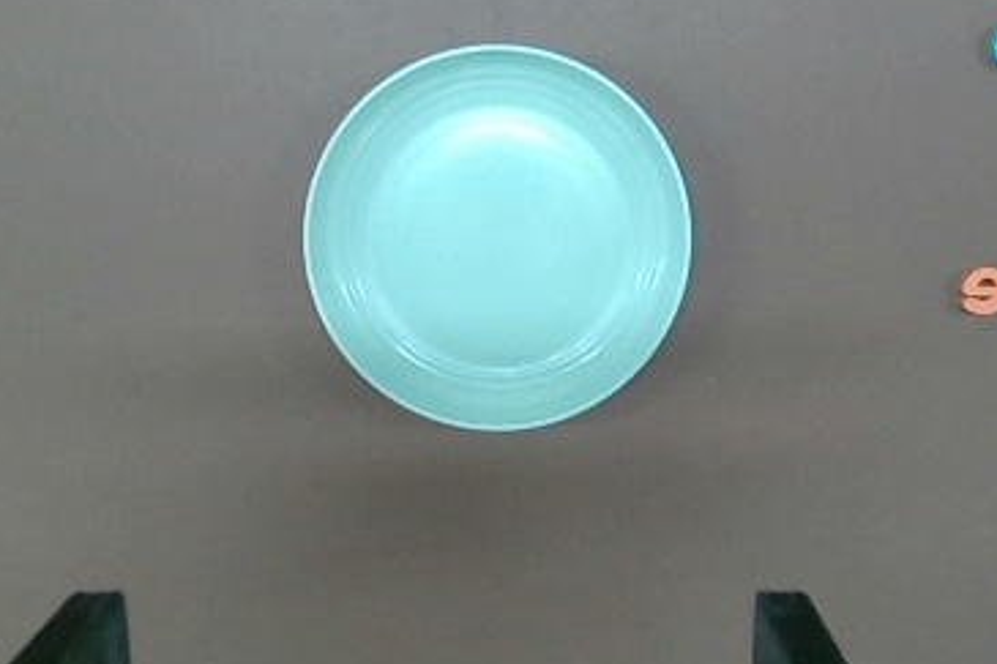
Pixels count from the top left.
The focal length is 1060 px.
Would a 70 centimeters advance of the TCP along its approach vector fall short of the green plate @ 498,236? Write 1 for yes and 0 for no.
0
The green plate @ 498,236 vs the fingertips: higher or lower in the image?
higher
